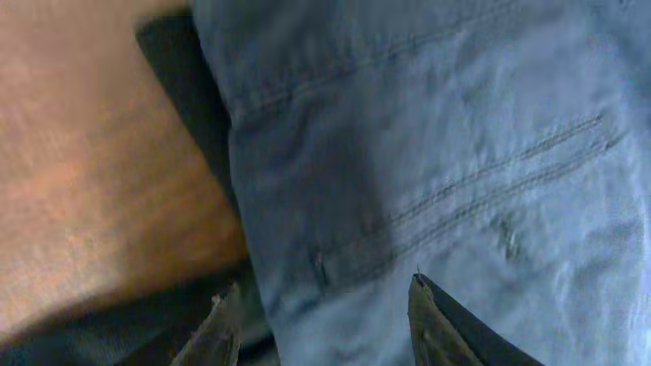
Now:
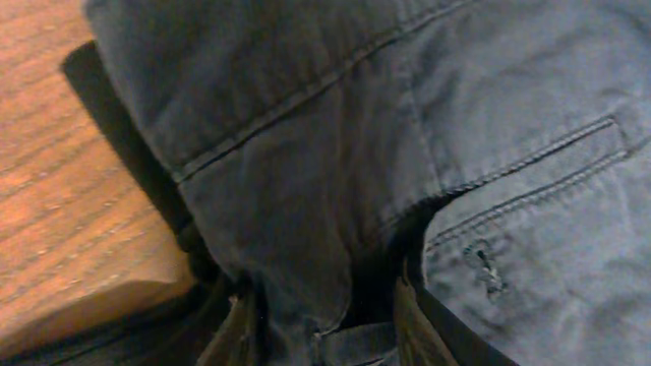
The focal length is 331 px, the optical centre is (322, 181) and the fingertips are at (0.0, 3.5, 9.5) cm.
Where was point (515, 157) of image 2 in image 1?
[532, 141]
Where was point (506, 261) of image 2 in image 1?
[521, 233]
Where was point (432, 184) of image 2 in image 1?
[471, 158]
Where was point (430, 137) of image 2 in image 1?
[470, 118]
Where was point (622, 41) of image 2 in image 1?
[607, 55]
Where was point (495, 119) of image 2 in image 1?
[520, 108]
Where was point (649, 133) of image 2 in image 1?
[621, 132]
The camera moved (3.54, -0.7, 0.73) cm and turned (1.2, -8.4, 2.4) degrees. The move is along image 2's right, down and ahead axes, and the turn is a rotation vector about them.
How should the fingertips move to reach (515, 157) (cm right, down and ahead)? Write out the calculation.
In image 1: (532, 141)
Lens distortion: small
With the camera's turn undone = (532, 141) rotated by (-1.2, 8.4, -2.4) degrees = (605, 133)
Parallax in x = 605 - 515 = 90 px
Pixels from centre = 605 - 322 = 283 px
Depth = (focal length * move right - pixels from centre * move ahead) / parallax = (331 * 3.54 - 283 * 0.73) / 90 = (1171.74 - 206.59) / 90 = 965.15 / 90 = 10.7 cm
Right of the camera = (x - centre x) * depth / focal length = (515 - 322) * 10.7 / 331 = 6.2 cm
Down from the camera = (y - centre y) * depth / focal length = (157 - 181) * 10.7 / 331 = -0.8 cm
Offset = (right, down, depth) - fingertips = (6.2, -0.8, 10.7) - (0.0, 3.5, 9.5) = (6.2, -4.3, 1.2) cm
Would the fingertips close on that exact spot? no
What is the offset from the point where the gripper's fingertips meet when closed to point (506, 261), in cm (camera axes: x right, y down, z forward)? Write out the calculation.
In image 1: (521, 233)
Lens distortion: small
With the camera's turn undone = (521, 233) rotated by (-1.2, 8.4, -2.4) degrees = (597, 236)
Parallax in x = 597 - 506 = 91 px
Pixels from centre = 597 - 322 = 275 px
Depth = (focal length * move right - pixels from centre * move ahead) / parallax = (331 * 3.54 - 275 * 0.73) / 91 = (1171.74 - 200.75) / 91 = 970.99 / 91 = 10.7 cm
Right of the camera = (x - centre x) * depth / focal length = (506 - 322) * 10.7 / 331 = 5.9 cm
Down from the camera = (y - centre y) * depth / focal length = (261 - 181) * 10.7 / 331 = 2.6 cm
Offset = (right, down, depth) - fingertips = (5.9, 2.6, 10.7) - (0.0, 3.5, 9.5) = (5.9, -0.9, 1.2) cm
Would the fingertips close on that exact spot? no
